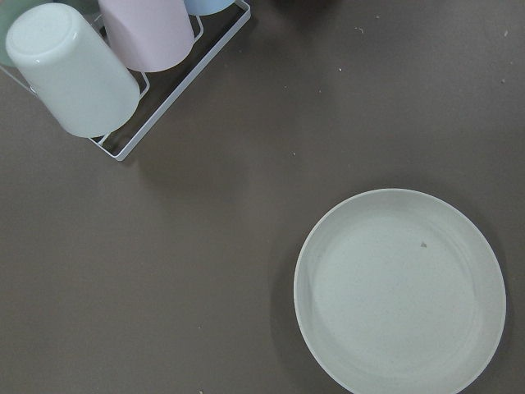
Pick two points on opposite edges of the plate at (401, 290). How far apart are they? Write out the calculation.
Real span ≈ 20.3 cm
Edge pixels: (293, 291), (505, 291)
Span in the image = 505 − 293 = 212 px
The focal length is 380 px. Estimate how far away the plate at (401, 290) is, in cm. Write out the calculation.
Distance from the camera = focal length × real span ÷ span in the image = 380 × 20.3 ÷ 212 = 36.4 cm
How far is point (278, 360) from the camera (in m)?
0.372
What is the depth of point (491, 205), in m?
0.397
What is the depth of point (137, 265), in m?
0.391
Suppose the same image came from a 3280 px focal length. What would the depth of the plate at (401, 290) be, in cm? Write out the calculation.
Distance from the camera = focal length × real span ÷ span in the image = 3280 × 20.3 ÷ 212 = 314.1 cm
